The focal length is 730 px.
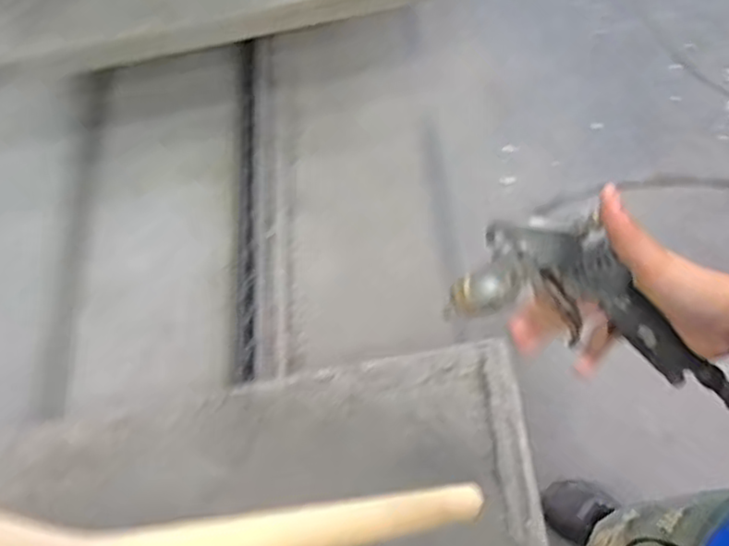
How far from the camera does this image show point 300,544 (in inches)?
25.76

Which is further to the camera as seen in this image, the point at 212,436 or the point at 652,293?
the point at 212,436

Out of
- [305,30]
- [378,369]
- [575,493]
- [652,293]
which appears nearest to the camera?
[652,293]

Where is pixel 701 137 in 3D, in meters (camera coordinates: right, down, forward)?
(0.826, -0.331, 1.653)

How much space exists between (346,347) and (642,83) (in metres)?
0.971

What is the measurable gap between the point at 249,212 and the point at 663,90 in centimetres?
105.6

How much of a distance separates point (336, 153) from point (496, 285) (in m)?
1.358

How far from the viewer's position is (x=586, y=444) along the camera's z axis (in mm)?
1435

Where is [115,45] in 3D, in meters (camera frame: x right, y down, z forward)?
(-0.586, -0.554, 1.856)

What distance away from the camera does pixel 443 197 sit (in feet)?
5.758

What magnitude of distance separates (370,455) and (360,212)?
0.807 m

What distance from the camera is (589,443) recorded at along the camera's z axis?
4.702ft

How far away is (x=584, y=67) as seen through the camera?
1735mm

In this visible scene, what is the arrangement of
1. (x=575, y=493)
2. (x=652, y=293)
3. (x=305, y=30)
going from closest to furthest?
1. (x=652, y=293)
2. (x=575, y=493)
3. (x=305, y=30)

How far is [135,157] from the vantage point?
193.9 cm

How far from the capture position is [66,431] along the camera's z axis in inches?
48.56

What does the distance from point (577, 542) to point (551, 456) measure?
0.179m

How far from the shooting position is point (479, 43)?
1732mm

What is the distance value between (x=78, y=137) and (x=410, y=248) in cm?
85.2

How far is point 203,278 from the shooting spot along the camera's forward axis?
1762 mm

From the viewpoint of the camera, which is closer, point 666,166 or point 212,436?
point 212,436

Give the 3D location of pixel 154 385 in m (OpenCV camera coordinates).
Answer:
(-0.443, 0.240, 1.730)

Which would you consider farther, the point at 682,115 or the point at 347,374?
the point at 682,115
